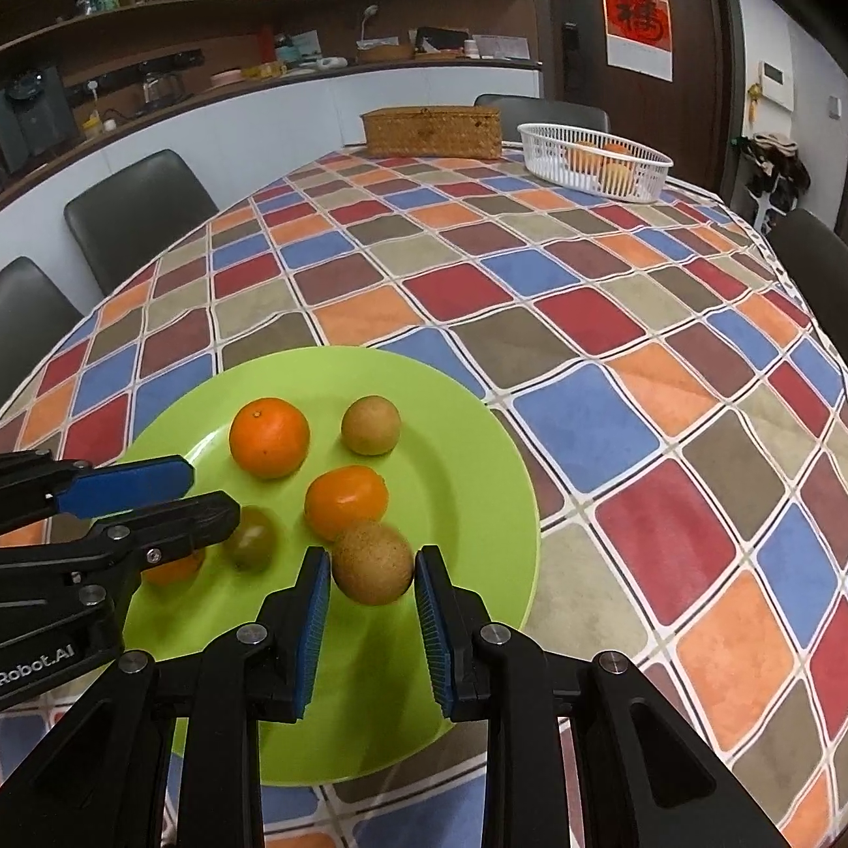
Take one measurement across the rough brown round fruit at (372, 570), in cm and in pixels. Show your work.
True size ~ 2.6 cm
Opposite edges: (372, 520), (372, 606)
Apparent size = 606 - 520 = 86 px
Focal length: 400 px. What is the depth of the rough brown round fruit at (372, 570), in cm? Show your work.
Depth = focal length * true size / apparent size = 400 * 2.6 / 86 = 12.1 cm
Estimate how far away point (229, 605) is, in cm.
16.4
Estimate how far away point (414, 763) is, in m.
0.118
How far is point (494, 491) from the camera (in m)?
0.165
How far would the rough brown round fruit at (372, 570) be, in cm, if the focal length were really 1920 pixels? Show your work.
Depth = focal length * true size / apparent size = 1920 * 2.6 / 86 = 58.0 cm
